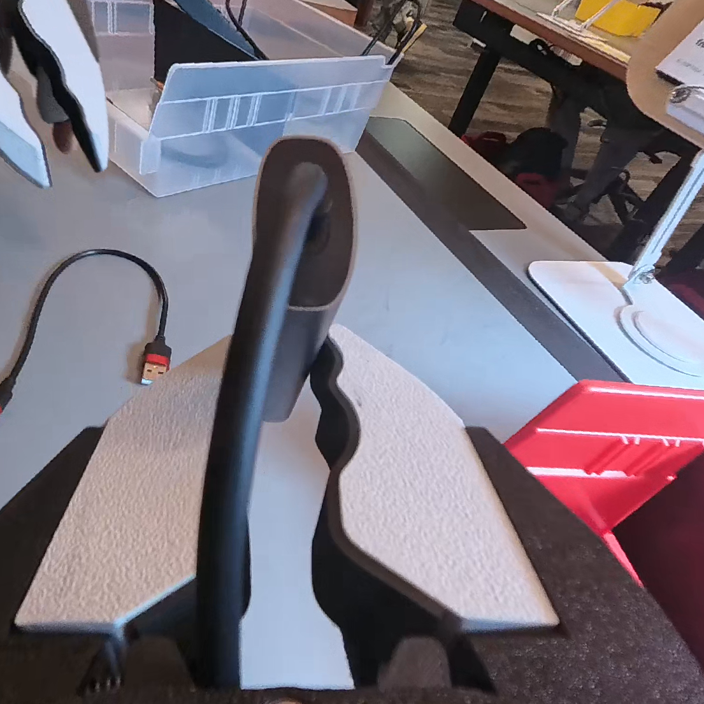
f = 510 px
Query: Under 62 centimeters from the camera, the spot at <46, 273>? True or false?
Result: True.
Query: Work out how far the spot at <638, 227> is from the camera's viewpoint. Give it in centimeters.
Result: ~199.8 centimeters.
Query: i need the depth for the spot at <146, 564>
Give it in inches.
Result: ~2.6 inches.
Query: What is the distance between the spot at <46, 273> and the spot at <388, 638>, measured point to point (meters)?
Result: ~0.313 meters.
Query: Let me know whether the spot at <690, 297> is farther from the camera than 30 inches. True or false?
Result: True.
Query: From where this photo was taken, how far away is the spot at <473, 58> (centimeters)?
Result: ~482.4 centimeters.
